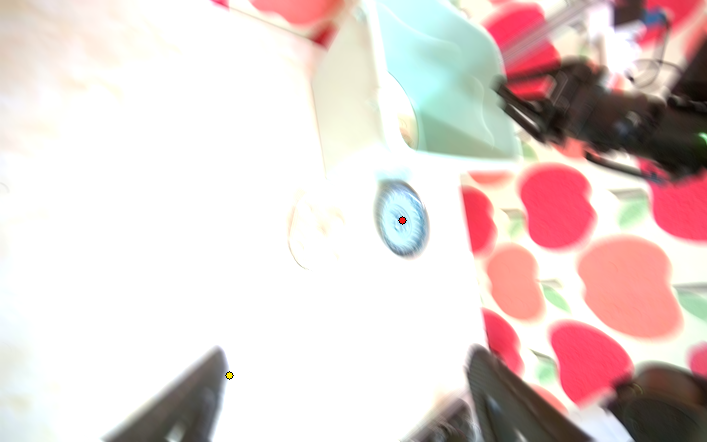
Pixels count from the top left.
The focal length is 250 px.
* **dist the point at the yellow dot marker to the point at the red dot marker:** 392mm.
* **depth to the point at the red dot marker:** 536mm.
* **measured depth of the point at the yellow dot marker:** 314mm.
